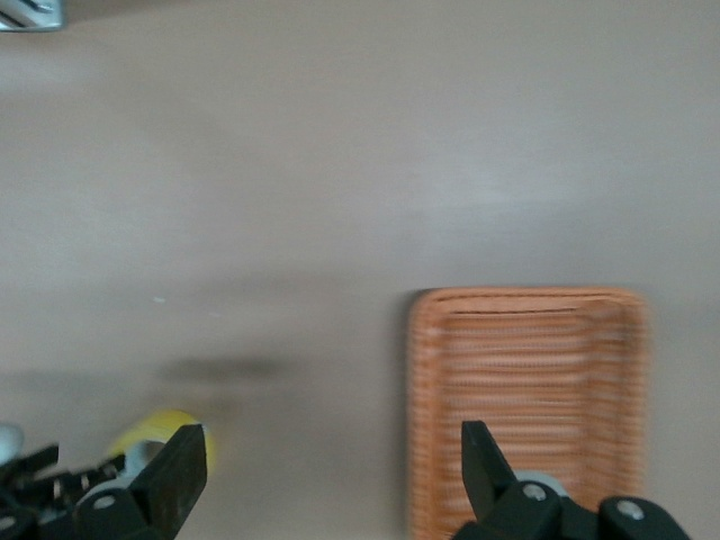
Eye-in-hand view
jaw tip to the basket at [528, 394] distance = 0.410 m
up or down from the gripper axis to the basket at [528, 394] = down
